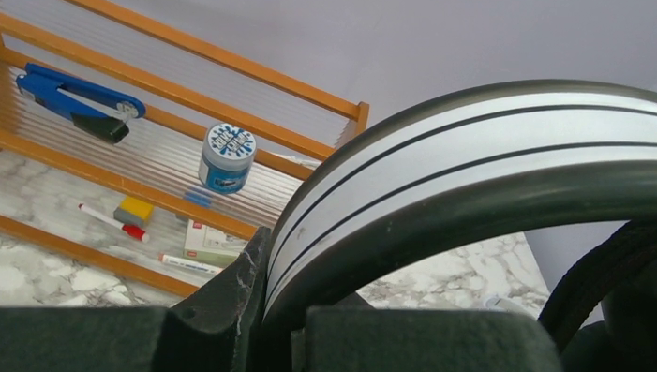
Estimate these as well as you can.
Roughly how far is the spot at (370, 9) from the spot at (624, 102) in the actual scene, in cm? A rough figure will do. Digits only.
56
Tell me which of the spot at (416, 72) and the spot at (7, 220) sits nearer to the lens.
spot at (7, 220)
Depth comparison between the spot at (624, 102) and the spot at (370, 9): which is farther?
spot at (370, 9)
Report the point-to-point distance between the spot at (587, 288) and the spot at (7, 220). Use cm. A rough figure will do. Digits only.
65
